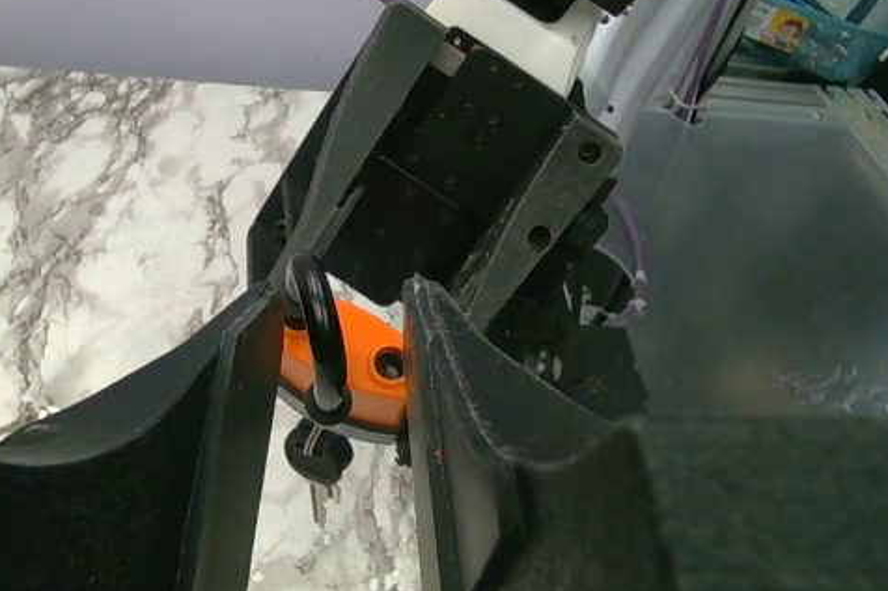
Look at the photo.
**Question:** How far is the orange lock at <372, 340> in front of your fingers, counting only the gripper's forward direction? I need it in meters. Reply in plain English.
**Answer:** The approach depth from the fingertips to the orange lock at <372, 340> is about 0.011 meters.

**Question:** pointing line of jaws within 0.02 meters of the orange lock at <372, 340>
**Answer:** no

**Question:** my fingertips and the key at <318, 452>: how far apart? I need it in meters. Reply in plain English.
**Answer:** The gap from the gripper tips to the key at <318, 452> is around 0.084 meters.

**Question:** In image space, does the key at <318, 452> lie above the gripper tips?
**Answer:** No.

